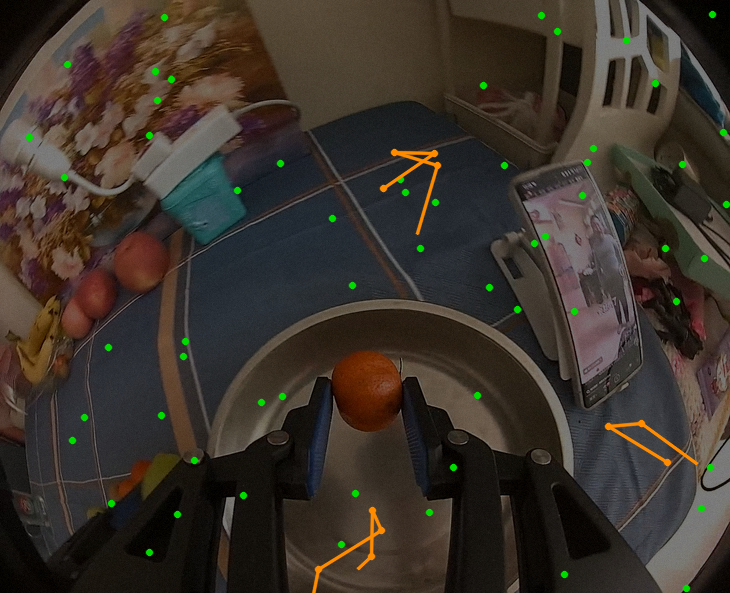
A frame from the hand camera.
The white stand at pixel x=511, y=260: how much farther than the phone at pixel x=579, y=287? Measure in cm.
6.9 cm
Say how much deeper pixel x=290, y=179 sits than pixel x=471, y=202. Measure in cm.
6.8 cm
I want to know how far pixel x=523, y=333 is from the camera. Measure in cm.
17.7 cm
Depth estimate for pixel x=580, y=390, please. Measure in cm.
13.6 cm
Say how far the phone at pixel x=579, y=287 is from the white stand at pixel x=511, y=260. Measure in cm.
7.5 cm
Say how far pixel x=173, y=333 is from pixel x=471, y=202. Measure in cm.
31.5 cm
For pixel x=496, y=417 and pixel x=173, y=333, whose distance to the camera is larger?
pixel x=173, y=333
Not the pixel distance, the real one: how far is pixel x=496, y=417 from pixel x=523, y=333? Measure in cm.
6.4 cm
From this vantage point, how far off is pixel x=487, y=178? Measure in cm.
24.6 cm
